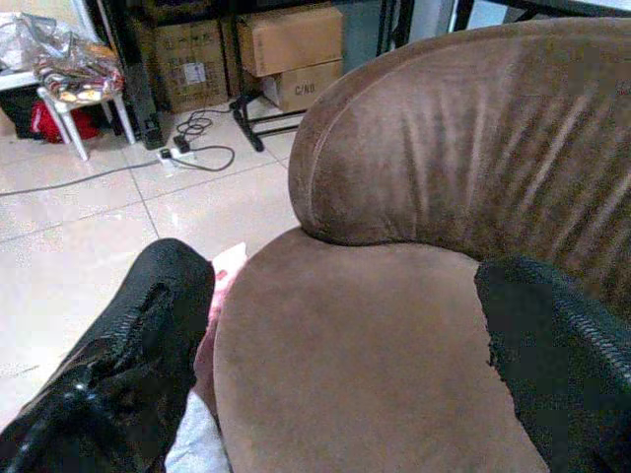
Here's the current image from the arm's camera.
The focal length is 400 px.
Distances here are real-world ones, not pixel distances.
(1) Now find how far the point at (x=424, y=81) is from the point at (x=150, y=215).
Solution: The actual distance between the point at (x=150, y=215) and the point at (x=424, y=81) is close to 105 cm.
(2) How much distance separates the camera from the point at (x=399, y=300)?
Solution: Seen from the camera, the point at (x=399, y=300) lies at a depth of 60 cm.
(3) How far from the camera would you say the point at (x=540, y=152) is?
Solution: The z-distance from the camera to the point at (x=540, y=152) is 57 cm.
